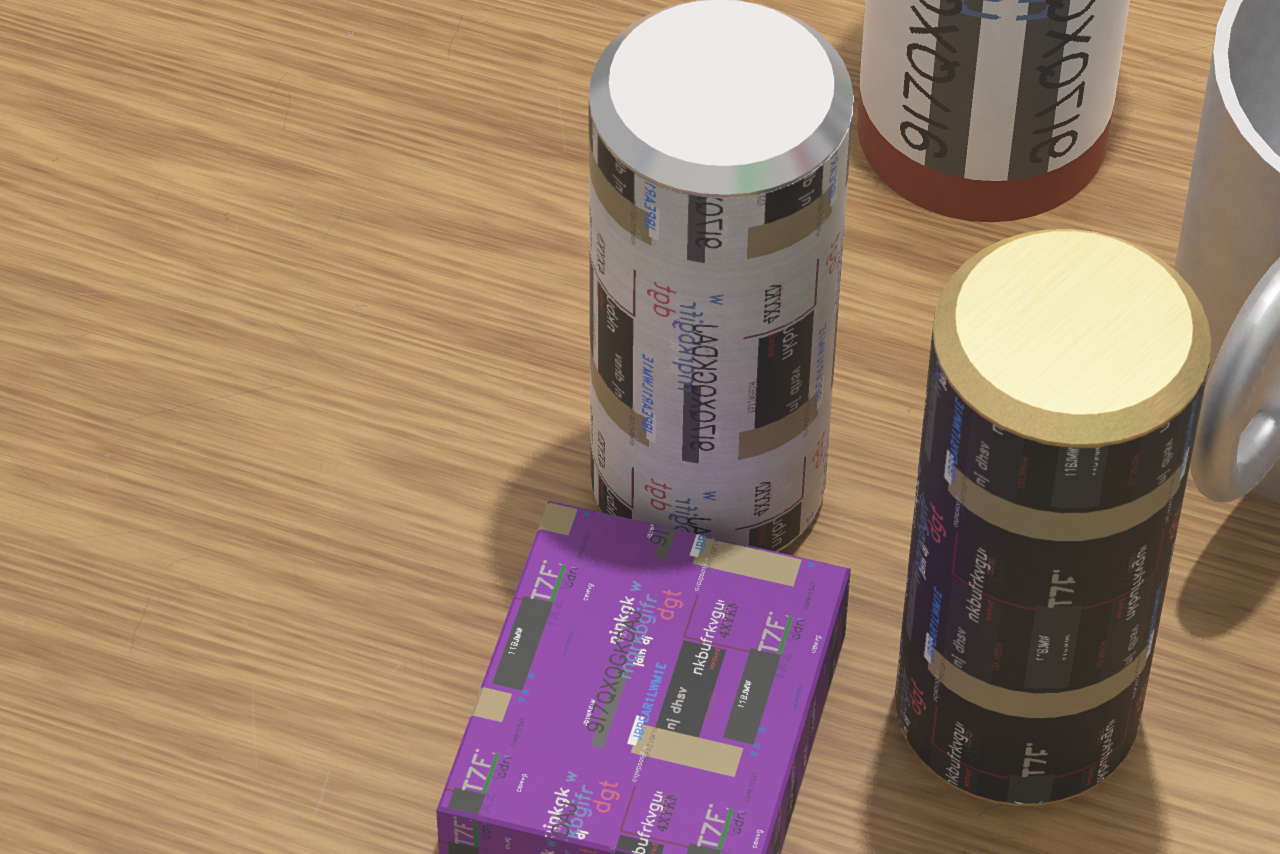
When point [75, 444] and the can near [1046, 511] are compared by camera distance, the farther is point [75, 444].
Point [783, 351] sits 81.9 cm from the camera.
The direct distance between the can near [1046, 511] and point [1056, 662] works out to 5.1 cm.
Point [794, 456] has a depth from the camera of 85.2 cm.
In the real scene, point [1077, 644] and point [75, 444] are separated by 24.6 cm, point to point.
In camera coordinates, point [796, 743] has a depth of 81.9 cm.
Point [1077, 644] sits 79.0 cm from the camera.
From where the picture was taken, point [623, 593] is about 84.2 cm away.
